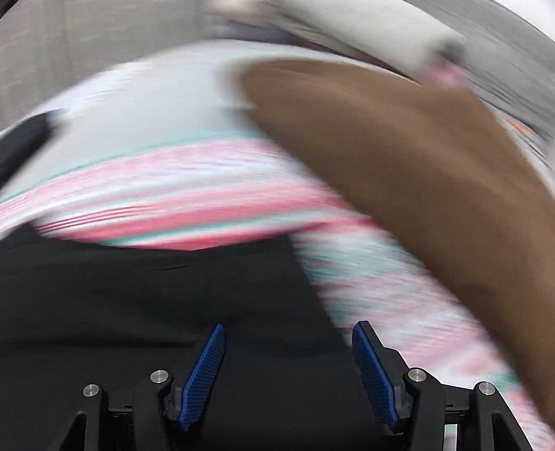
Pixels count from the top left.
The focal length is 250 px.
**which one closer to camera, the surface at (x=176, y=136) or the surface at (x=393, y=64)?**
surface at (x=176, y=136)

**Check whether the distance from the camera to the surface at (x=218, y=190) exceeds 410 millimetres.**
nope

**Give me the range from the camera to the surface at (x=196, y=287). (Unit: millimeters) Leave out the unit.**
142

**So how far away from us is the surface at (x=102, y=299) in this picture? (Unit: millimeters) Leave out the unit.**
128

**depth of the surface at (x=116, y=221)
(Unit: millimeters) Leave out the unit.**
179

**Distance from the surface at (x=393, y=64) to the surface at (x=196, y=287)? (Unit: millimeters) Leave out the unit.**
1067

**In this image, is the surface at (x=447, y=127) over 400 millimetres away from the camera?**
nope

